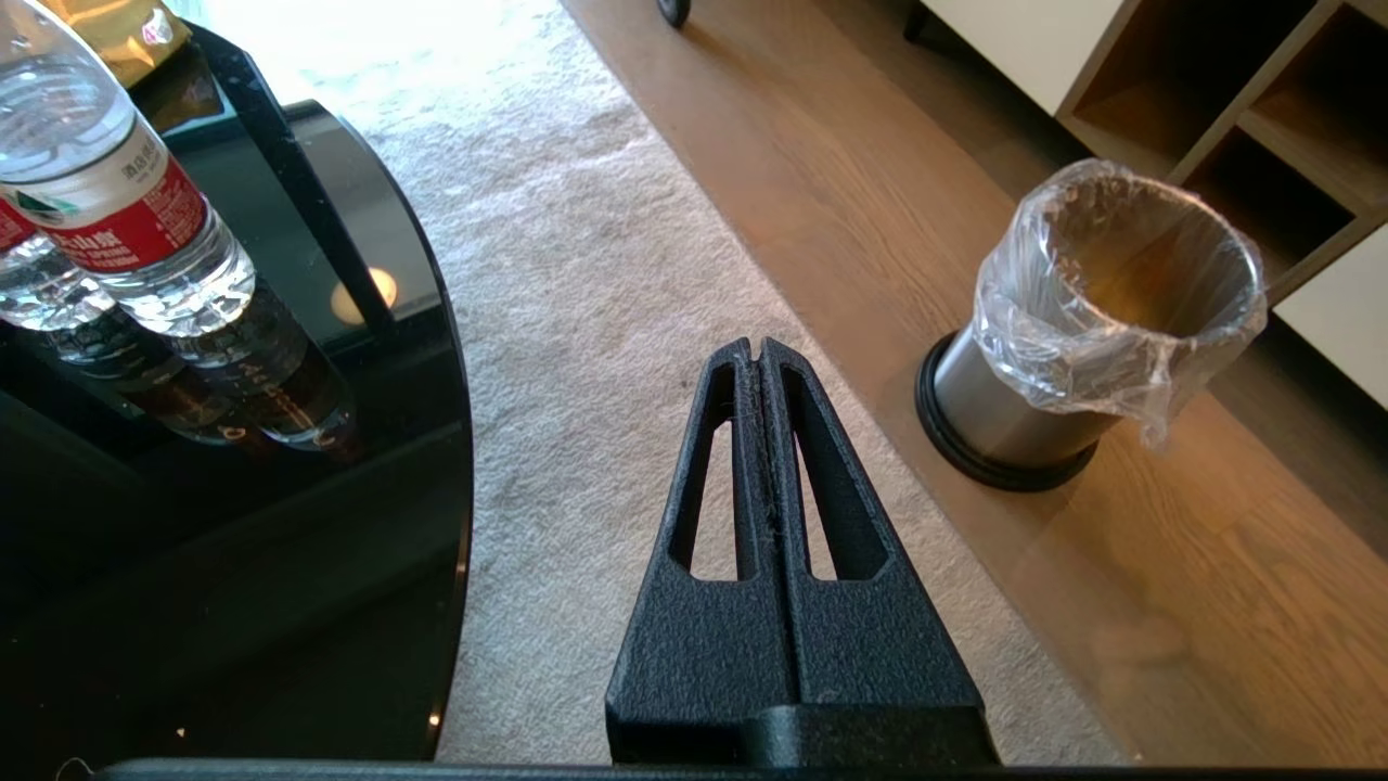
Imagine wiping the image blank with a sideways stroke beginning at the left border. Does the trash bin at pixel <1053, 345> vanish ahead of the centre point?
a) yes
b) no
b
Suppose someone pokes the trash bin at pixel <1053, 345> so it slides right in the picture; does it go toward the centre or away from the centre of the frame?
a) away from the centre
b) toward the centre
a
